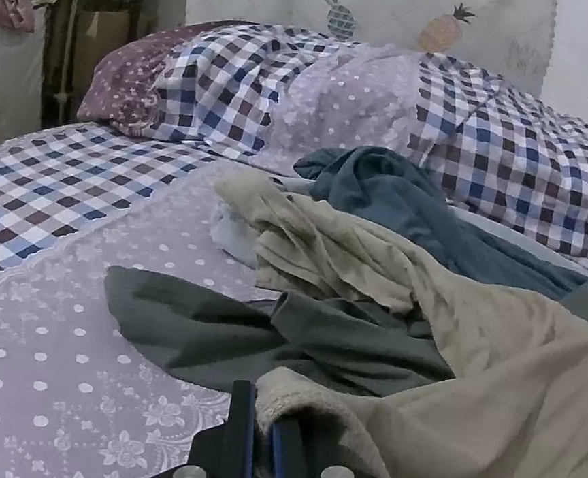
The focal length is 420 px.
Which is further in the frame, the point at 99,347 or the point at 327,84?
the point at 327,84

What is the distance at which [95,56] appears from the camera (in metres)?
1.022

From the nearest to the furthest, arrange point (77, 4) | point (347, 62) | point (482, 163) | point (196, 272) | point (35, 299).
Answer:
1. point (35, 299)
2. point (196, 272)
3. point (482, 163)
4. point (347, 62)
5. point (77, 4)

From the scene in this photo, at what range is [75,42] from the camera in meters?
1.002

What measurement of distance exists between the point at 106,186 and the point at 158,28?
0.974 m

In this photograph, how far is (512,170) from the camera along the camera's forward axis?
2.093ft

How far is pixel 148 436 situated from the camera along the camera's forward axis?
209 mm

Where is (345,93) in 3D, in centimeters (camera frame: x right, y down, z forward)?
(8.8, -24.2, 66.4)

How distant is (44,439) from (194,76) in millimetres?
648

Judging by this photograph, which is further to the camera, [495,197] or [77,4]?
[77,4]

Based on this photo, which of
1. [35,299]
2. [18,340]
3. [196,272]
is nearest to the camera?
[18,340]

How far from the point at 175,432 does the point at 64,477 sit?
0.242 ft

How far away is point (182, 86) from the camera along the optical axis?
0.693 meters

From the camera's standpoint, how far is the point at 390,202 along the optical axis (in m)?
0.452

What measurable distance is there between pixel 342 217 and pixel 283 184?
103 mm

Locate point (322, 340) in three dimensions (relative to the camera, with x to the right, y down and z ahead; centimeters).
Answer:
(1.9, 6.3, 25.8)

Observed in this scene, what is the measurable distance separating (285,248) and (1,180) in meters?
0.392

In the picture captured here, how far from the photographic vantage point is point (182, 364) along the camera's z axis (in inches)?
10.46

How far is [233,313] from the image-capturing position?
287mm

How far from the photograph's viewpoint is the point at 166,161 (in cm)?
59.8

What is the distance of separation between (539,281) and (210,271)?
1.228ft

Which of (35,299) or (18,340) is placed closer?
(18,340)

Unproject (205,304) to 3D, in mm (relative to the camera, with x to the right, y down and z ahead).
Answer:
(-61, 45, 282)
